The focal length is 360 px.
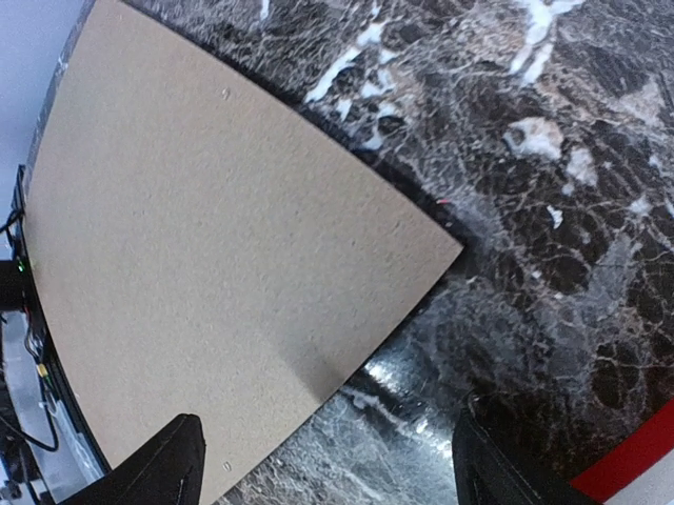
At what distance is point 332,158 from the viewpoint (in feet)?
0.382

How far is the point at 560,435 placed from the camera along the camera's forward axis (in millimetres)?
80

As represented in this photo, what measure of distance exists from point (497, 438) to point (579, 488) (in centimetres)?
4.1

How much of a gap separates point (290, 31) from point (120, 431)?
0.267 metres

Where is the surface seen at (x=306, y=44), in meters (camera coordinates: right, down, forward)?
(-0.008, -0.081, 0.124)

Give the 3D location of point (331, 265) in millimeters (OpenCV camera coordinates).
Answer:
(1, 4, 114)

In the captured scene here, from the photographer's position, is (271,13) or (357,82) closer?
(357,82)

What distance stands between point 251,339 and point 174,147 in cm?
9.9

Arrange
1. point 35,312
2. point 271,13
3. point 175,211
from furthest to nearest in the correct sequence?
point 35,312 > point 175,211 > point 271,13

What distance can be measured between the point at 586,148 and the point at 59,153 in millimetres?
382

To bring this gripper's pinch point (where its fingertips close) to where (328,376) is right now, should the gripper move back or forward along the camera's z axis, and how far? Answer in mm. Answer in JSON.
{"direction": "forward", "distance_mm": 21}

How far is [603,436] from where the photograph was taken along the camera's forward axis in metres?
0.073

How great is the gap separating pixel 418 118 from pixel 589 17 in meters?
0.066

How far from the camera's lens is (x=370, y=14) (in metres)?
0.110

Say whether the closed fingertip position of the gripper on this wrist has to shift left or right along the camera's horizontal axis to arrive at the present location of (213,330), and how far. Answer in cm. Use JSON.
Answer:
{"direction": "left", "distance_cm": 4.8}

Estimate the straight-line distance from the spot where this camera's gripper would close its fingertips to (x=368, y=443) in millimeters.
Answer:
27

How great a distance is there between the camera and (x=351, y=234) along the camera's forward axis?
112 millimetres

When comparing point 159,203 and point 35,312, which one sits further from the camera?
point 35,312

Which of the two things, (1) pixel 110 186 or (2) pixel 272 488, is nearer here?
(2) pixel 272 488

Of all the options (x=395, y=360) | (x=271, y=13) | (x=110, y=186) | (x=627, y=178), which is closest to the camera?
(x=627, y=178)

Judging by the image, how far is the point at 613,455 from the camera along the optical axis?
7.0 cm

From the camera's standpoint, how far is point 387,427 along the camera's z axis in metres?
0.109

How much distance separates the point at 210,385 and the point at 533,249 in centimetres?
13.7

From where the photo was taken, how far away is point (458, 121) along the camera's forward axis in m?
0.097

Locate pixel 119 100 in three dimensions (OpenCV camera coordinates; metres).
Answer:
(-0.138, -0.102, 0.198)

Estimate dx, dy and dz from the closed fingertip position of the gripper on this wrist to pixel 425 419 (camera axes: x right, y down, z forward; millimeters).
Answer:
(31, 0, 9)

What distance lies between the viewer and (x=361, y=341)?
109 mm
